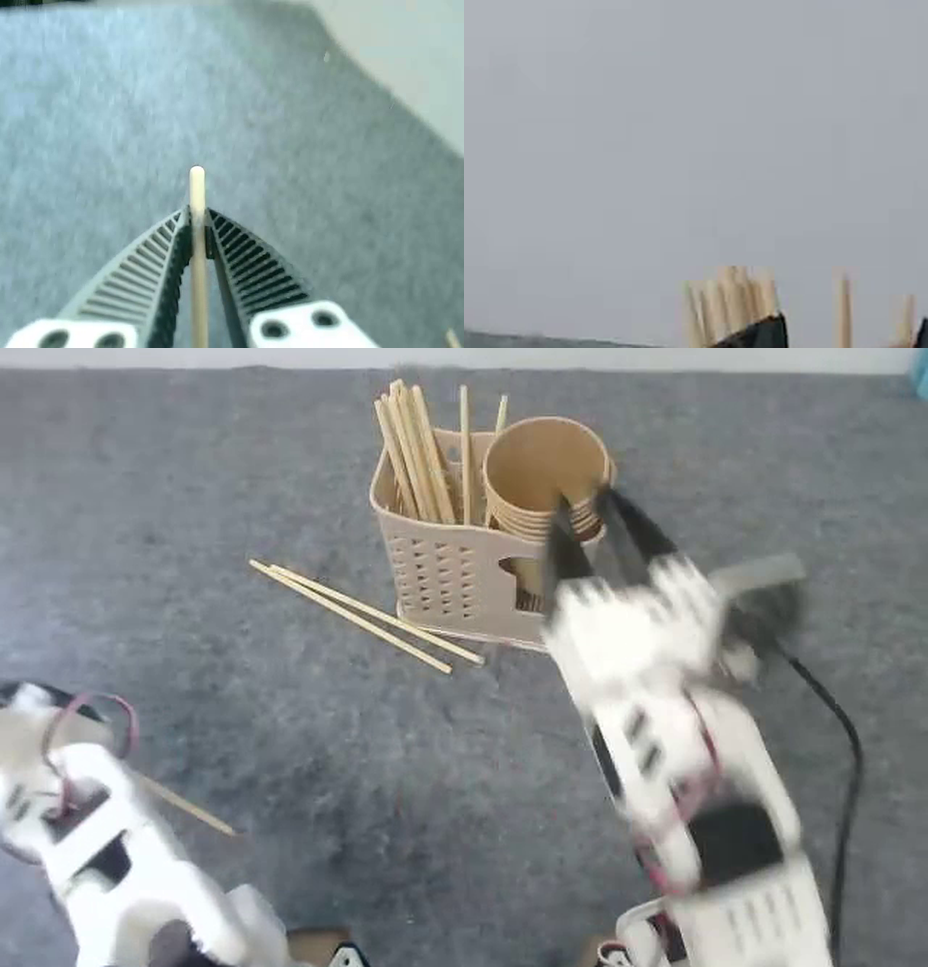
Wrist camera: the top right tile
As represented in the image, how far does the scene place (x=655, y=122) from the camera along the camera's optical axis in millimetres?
587

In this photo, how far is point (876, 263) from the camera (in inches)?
21.14

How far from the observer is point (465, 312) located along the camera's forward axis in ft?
2.58

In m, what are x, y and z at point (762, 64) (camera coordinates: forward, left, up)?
(0.522, -0.043, 0.070)

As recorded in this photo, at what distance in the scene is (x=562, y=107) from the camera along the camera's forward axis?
62.8cm

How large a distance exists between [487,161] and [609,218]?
0.377 feet

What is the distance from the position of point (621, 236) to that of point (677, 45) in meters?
0.17

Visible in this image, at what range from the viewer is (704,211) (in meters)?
0.60

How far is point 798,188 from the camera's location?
546 millimetres

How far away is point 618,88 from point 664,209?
9.6 centimetres

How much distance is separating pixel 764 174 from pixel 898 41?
0.459ft

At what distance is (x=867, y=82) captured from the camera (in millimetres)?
487

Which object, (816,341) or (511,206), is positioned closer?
(816,341)

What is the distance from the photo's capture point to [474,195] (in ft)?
2.35

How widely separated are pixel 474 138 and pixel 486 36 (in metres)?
0.09

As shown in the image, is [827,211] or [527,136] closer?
[827,211]

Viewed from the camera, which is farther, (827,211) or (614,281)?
(614,281)

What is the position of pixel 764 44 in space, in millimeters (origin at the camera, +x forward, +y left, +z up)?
(515, -43, 83)

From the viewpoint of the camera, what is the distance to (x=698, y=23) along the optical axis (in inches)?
21.08

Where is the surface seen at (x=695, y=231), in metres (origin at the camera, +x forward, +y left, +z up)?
(0.610, 0.001, -0.043)

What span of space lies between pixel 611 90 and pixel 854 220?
0.20 m
